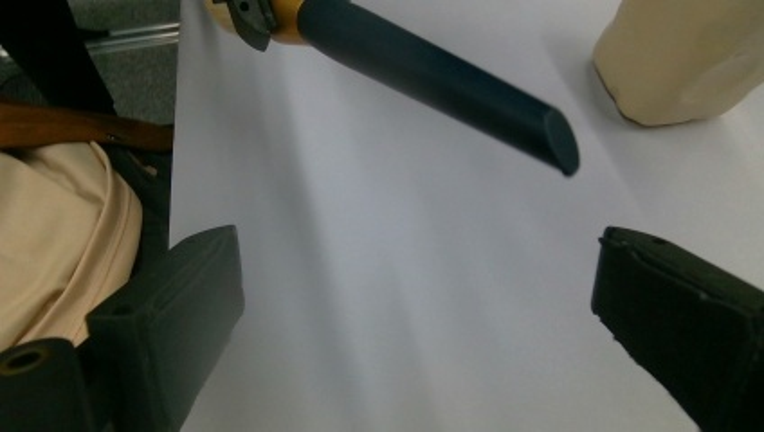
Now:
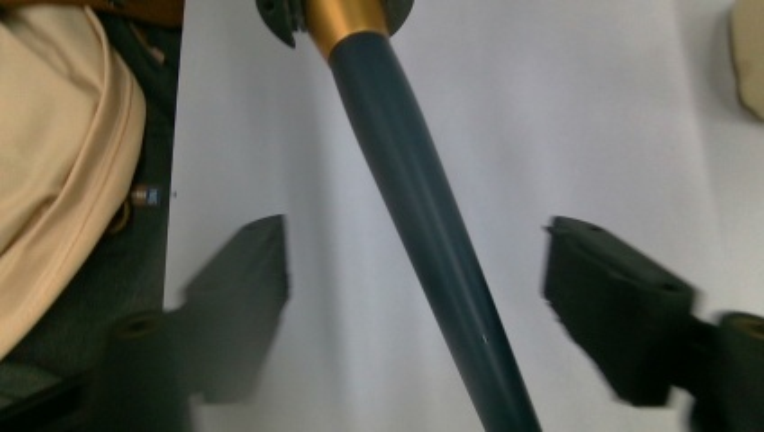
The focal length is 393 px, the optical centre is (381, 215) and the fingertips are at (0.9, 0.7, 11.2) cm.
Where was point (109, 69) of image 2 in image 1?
[111, 182]
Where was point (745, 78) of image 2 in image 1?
[619, 99]
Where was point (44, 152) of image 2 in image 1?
[52, 254]
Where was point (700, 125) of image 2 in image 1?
[600, 137]
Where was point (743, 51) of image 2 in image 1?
[610, 81]
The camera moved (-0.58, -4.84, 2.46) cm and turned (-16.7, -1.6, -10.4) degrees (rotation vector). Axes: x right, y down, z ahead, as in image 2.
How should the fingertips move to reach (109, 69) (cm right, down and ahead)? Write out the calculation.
Match in image 1: (111, 182)
Lens distortion: small
Without the rotation = (111, 182) rotated by (16.7, 1.6, 10.4) degrees = (125, 10)
Parallax in y = 10 - 69 = -59 px
Pixels from centre = 10 - 215 = -205 px
Depth = (focal length × move down - pixels from centre × move ahead) / parallax = (393 × (-4.84) - (-205) × 2.46) / (-59) = (-1902.12 - (-504.3)) / (-59) = -1397.82 / (-59) = 23.7 cm
Right of the camera ≈ -16.6 cm
Down from the camera ≈ -8.9 cm
Offset = (right, down, depth) - fingertips = (-16.6, -8.9, 23.7) - (0.9, 0.7, 11.2) = (-17.5, -9.6, 12.5) cm
Between the fingers? no
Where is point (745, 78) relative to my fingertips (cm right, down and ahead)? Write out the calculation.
Match in image 1: (619, 99)
Lens distortion: small
Without the rotation = (619, 99) rotated by (16.7, 1.6, 10.4) degrees = (697, 12)
Parallax in y = 12 - 78 = -66 px
Pixels from centre = 12 - 215 = -203 px
Depth = (focal length × move down - pixels from centre × move ahead) / parallax = (393 × (-4.84) - (-203) × 2.46) / (-66) = (-1902.12 - (-499.38)) / (-66) = -1402.74 / (-66) = 21.3 cm
Right of the camera ≈ 19.9 cm
Down from the camera ≈ -7.5 cm
Offset = (right, down, depth) - fingertips = (19.9, -7.5, 21.3) - (0.9, 0.7, 11.2) = (19.0, -8.2, 10.1) cm
Between the fingers? no
